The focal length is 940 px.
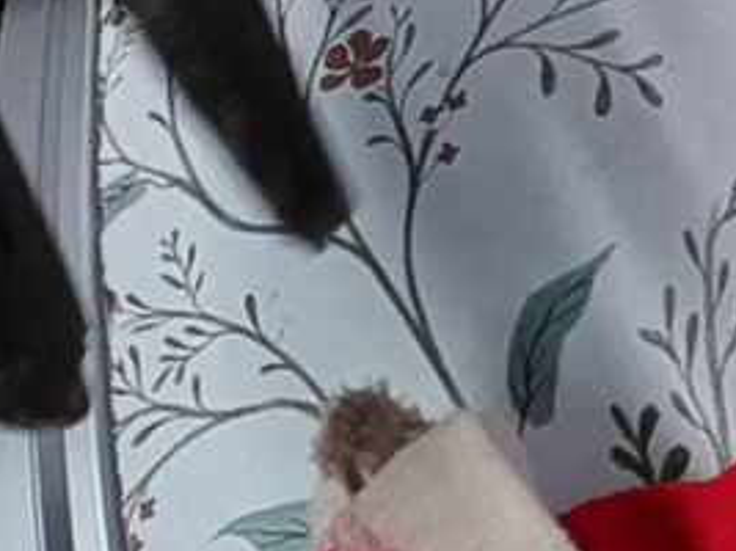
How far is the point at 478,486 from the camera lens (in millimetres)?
91

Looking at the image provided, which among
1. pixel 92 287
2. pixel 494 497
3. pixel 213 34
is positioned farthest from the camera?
pixel 92 287

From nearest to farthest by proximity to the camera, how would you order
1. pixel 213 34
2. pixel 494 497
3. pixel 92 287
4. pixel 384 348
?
pixel 213 34, pixel 494 497, pixel 384 348, pixel 92 287

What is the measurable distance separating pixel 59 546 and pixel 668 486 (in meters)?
0.115

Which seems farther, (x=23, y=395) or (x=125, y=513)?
(x=125, y=513)

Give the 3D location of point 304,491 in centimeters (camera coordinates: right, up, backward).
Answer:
(-1.0, -3.3, -14.2)

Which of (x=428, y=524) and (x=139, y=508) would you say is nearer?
(x=428, y=524)

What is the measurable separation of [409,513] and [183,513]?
0.234 feet

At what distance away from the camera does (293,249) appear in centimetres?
16.6

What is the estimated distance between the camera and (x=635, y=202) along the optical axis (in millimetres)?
136

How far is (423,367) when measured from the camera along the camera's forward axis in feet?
0.464

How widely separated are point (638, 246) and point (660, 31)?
0.136 ft

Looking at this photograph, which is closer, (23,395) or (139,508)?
(23,395)

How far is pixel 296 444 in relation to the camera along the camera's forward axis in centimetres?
14.7

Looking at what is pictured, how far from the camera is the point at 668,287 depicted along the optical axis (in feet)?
0.417

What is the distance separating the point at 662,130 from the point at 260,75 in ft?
0.296

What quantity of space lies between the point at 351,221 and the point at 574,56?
0.156 feet

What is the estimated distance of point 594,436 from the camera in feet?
0.403

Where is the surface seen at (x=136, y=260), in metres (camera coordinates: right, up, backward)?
(-0.047, 0.004, -0.188)

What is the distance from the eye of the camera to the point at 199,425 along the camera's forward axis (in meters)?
0.159

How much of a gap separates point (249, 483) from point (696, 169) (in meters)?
0.085

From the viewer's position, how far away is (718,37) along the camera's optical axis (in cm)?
14.2

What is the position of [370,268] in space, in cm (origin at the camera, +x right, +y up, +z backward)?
(0.0, 0.1, -15.6)
